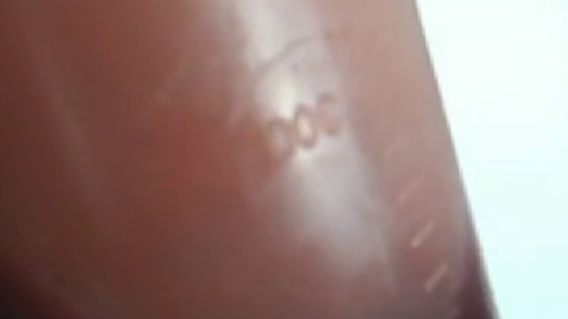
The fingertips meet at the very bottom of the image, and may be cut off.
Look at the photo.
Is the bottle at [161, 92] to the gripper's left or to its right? left
